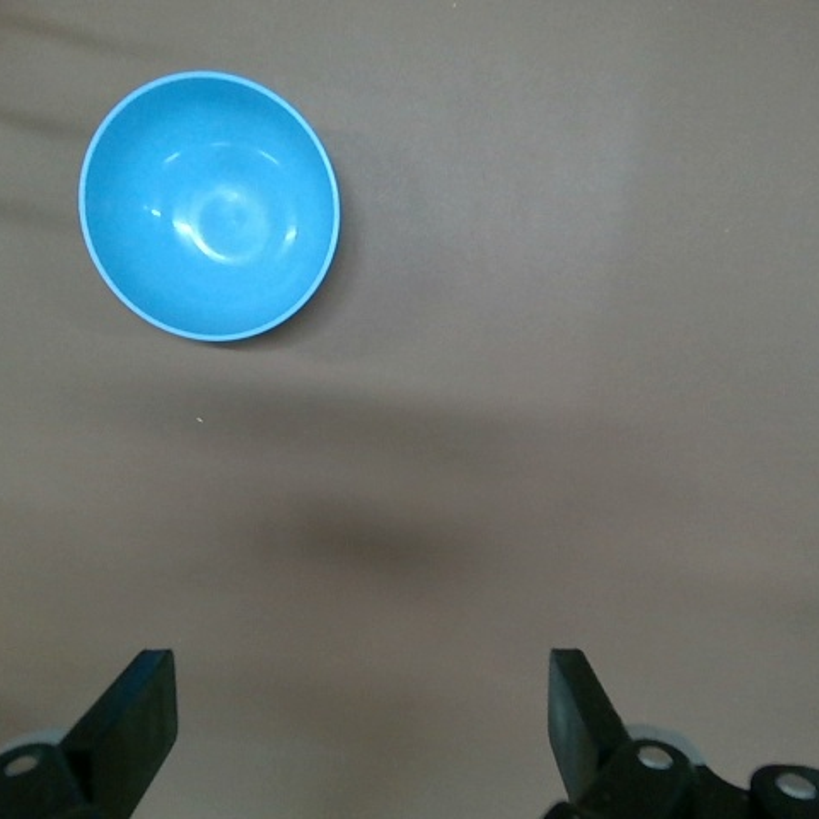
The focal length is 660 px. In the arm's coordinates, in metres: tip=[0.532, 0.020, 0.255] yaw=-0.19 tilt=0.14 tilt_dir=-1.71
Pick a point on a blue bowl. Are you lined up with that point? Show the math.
Blue bowl: at (207, 200)
Where the gripper would land: (385, 422)
Gap right in the image ≈ -0.097 m
Gap up in the image ≈ 0.135 m
Image right, in the arm's axes = (cos(yaw), sin(yaw)) = (cos(-0.19), sin(-0.19)) = (0.982, -0.189)
Image up, in the arm's axes = (-sin(yaw), cos(yaw)) = (0.189, 0.982)
Move = gap right × image right + gap up × image up = -0.097 × (0.982, -0.189) + 0.135 × (0.189, 0.982) = (-0.070, 0.151) m
New position = tip + move = (0.532, 0.020) + (-0.070, 0.151) = (0.462, 0.171) m
Distance to move = √((-0.070)² + 0.151²) = 0.166 m
Lined up (within 0.02 m)? 0.166 ≥ 0.02, so no
